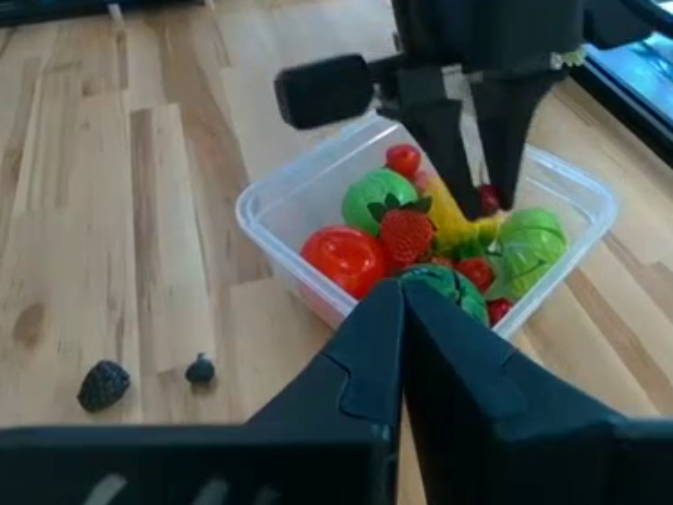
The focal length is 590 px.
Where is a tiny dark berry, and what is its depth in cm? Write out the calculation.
Position in the image: (108, 378)
Opposite edges: (87, 372), (118, 402)
Span in the image = sqrt((118 - 87)**2 + (402 - 372)**2) = 43 px
Physical span ~ 2.3 cm
Distance = focal length * physical span / span in the image = 590 * 2.3 / 43 = 31.6 cm
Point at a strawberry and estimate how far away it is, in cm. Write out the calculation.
Position in the image: (405, 226)
Opposite edges: (378, 237), (429, 220)
Span in the image = sqrt((429 - 378)**2 + (237 - 220)**2) = 54 px
Physical span ~ 3.3 cm
Distance = focal length * physical span / span in the image = 590 * 3.3 / 54 = 36.1 cm
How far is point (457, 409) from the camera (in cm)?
6.8
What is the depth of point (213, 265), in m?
0.392
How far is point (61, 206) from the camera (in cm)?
43.7
